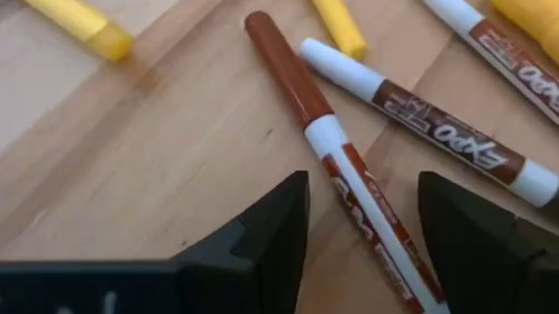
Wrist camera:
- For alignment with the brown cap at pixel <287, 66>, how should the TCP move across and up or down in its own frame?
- Left: 2.4 cm and up: 3.5 cm
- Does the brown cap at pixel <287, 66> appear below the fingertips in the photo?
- No
